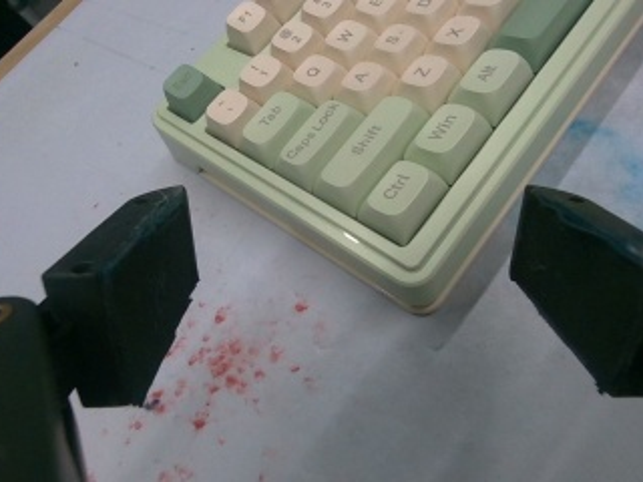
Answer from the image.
(1) Tell me by how much point (x=358, y=324) is farther from the camera than point (x=565, y=448). Measure in cm.
Solution: 3.5
(2) Need to know the nearer one: point (x=639, y=250) or point (x=131, y=175).
Solution: point (x=639, y=250)
(3) 8 cm — is point (x=312, y=244) closer than that to the camera?
Solution: no
